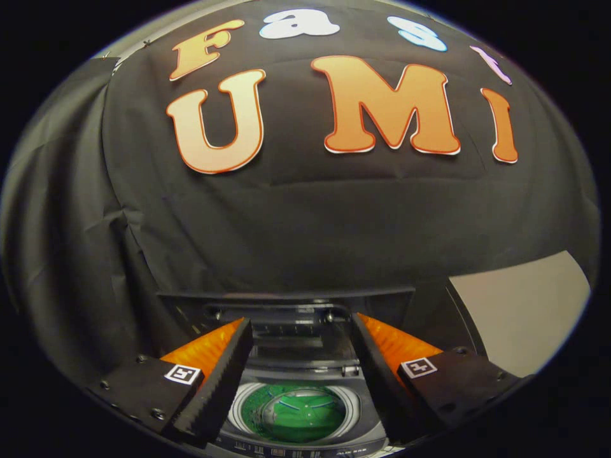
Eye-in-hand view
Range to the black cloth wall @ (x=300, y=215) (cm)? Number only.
56.3
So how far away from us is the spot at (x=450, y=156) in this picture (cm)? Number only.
44.0
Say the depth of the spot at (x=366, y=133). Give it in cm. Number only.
44.5
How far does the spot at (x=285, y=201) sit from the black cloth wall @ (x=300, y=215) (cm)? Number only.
6.0
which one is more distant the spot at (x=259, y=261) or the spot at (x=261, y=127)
spot at (x=259, y=261)
